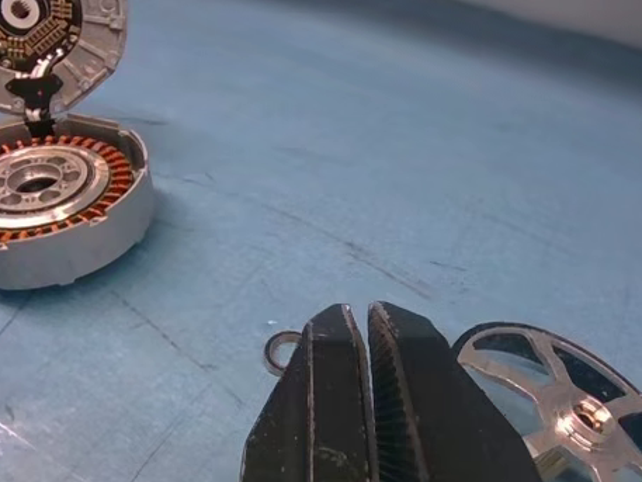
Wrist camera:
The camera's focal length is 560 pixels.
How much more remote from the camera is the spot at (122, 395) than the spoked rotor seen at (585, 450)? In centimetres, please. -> 2.8
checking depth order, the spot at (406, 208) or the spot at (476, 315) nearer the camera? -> spot at (476, 315)
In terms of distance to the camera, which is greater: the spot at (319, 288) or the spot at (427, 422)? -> spot at (319, 288)
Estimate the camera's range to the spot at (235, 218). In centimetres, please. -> 26.9
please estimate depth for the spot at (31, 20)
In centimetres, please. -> 26.0
